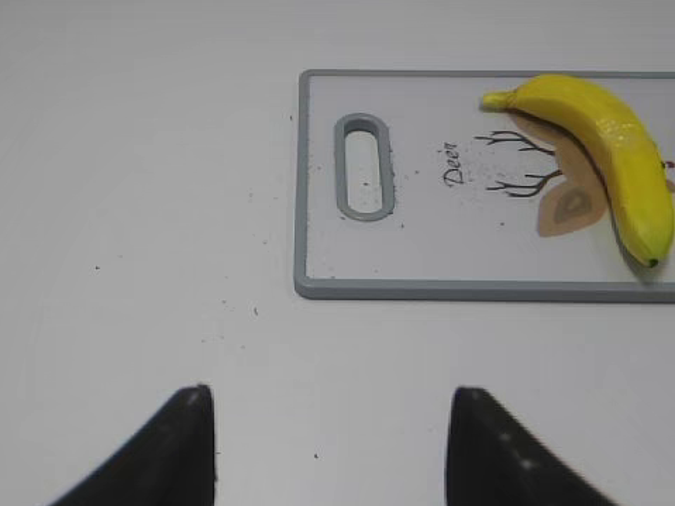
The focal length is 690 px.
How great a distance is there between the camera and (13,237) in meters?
0.45

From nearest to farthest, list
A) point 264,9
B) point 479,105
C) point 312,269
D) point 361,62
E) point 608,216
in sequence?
point 312,269
point 608,216
point 479,105
point 361,62
point 264,9

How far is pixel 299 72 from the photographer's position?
0.57 meters

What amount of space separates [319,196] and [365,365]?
0.13m

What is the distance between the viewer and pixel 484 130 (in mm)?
523

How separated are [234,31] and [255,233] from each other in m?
0.24

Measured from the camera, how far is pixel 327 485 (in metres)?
0.35

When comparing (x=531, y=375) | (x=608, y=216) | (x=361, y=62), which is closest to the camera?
(x=531, y=375)

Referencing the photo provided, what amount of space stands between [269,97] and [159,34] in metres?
0.13

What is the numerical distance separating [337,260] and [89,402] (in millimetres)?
168

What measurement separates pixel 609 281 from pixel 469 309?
0.293ft

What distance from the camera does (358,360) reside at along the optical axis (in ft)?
1.30

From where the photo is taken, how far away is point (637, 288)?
16.98 inches

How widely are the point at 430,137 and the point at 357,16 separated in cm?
17.9

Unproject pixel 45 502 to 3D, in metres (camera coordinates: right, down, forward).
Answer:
(-0.143, 0.122, 0.338)

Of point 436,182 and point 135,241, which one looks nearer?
point 135,241

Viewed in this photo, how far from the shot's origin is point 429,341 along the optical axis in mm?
406

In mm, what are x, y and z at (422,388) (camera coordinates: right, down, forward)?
(47, 75, 387)

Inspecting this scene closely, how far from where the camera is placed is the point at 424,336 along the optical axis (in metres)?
0.41

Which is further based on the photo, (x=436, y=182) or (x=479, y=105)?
(x=479, y=105)

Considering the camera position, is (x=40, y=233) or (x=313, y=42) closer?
(x=40, y=233)

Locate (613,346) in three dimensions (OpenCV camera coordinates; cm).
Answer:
(16.1, 5.4, 41.0)

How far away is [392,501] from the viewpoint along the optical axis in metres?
0.34
